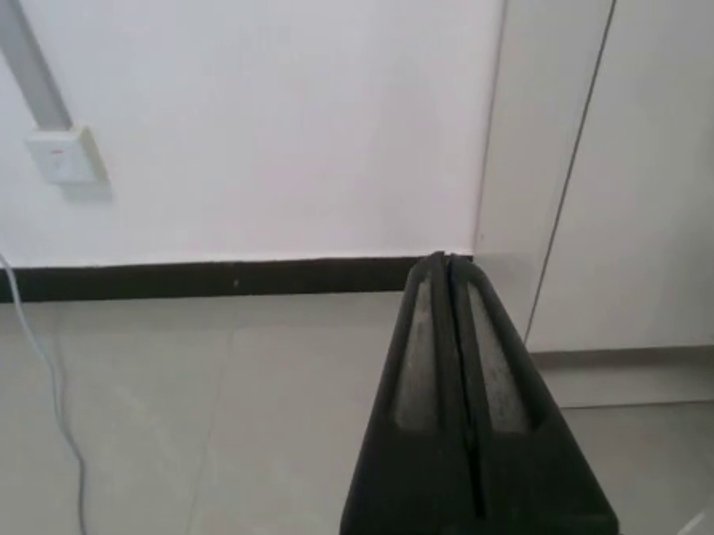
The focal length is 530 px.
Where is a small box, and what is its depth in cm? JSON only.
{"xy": [63, 155], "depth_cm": 48.8}
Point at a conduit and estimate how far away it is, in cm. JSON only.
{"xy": [18, 58], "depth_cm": 43.7}
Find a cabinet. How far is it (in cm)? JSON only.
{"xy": [535, 176], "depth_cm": 39.1}
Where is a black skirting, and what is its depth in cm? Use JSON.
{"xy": [182, 283], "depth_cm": 60.6}
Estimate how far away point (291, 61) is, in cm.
46.9
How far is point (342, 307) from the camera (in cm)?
62.4
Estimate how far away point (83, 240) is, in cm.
56.8
